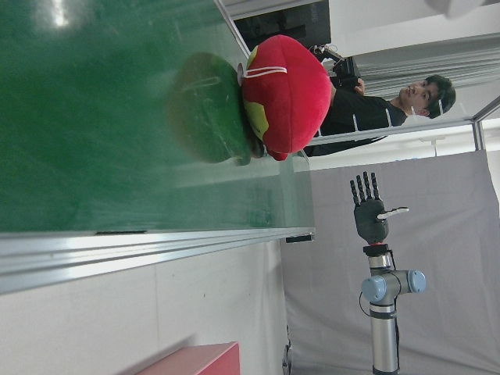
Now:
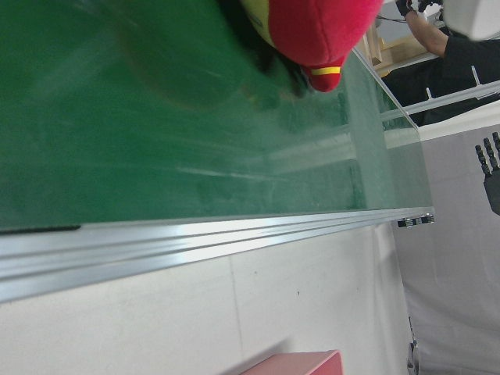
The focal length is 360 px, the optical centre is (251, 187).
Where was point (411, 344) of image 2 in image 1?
[286, 346]
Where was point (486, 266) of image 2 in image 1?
[350, 279]
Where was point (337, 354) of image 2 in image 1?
[237, 345]
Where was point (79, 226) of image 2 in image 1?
[151, 231]
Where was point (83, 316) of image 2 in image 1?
[42, 304]
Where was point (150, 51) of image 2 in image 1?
[176, 121]
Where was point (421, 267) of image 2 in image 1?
[300, 278]
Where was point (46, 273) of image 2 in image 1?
[139, 256]
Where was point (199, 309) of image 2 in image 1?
[128, 304]
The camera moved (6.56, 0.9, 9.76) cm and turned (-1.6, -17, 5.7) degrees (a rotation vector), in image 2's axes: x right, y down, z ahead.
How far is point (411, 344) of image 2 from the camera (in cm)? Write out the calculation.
In image 1: (286, 346)
Lens distortion: small
Without the rotation = (286, 346) rotated by (1.6, 17, -5.7) degrees = (416, 337)
Shift in y = 337 - 344 = -7 px, too small to triangulate
Estimated depth ~ 143.5 cm
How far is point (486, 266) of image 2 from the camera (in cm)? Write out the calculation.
In image 1: (350, 279)
Lens distortion: small
Without the rotation = (350, 279) rotated by (1.6, 17, -5.7) degrees = (488, 263)
Shift in y = 263 - 266 = -3 px, too small to triangulate
Estimated depth ~ 133.8 cm
